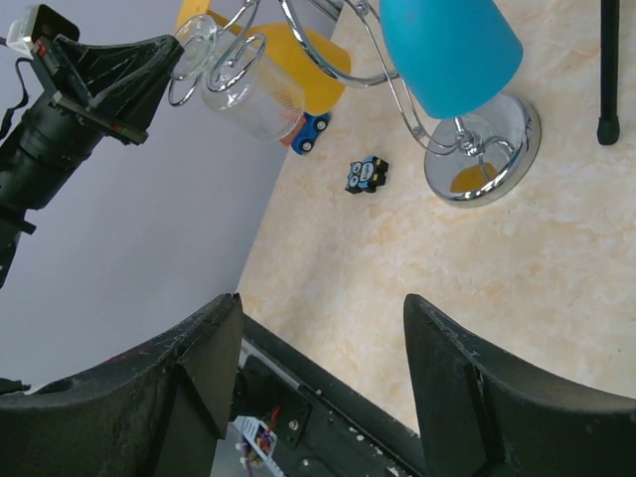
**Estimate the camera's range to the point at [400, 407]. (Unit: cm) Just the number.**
49.6

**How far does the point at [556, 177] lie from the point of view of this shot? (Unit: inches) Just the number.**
17.1

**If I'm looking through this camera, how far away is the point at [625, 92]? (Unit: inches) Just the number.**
16.0

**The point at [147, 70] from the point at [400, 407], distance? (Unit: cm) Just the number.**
43.2

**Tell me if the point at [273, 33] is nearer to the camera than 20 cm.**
No.

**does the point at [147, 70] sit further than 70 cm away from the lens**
No.

